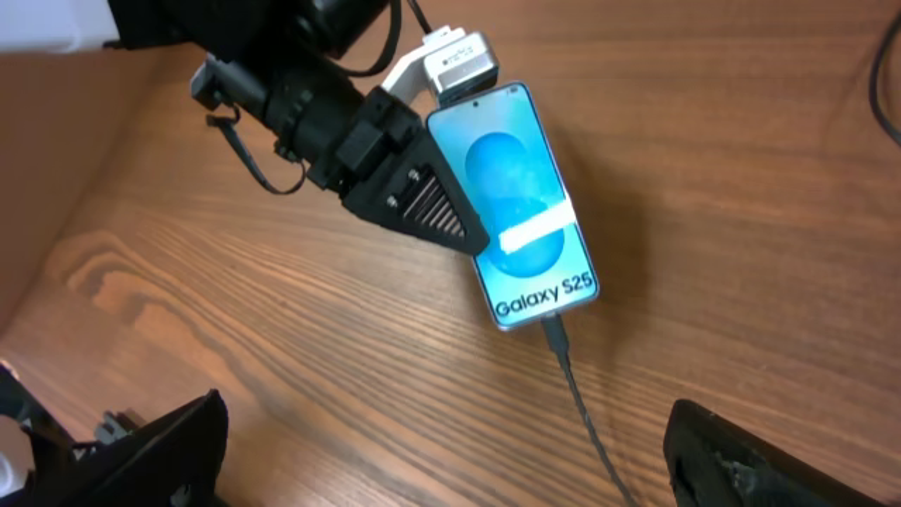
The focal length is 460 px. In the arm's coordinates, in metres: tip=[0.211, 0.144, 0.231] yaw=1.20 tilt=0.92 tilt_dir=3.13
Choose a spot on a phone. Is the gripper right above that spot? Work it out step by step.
Phone: pixel (532, 266)
Going straight down, the gripper lands at: (600, 443)
Error right in the picture ~ -0.018 m
Error up in the picture ~ 0.097 m
Picture right, in the arm's axes = (cos(yaw), sin(yaw)) = (cos(1.20), sin(1.20)) = (0.362, 0.932)
Picture up, in the arm's axes = (-sin(yaw), cos(yaw)) = (-0.932, 0.362)
Move = error right * picture right + error up * picture up = -0.018 * (0.362, 0.932) + 0.097 * (-0.932, 0.362) = (-0.097, 0.018) m
New position = tip + move = (0.211, 0.144) + (-0.097, 0.018) = (0.114, 0.162) m
Distance to move = sqrt((-0.097)**2 + 0.018**2) = 0.099 m
Lined up (within 0.02 m)? 0.099 >= 0.02, so no
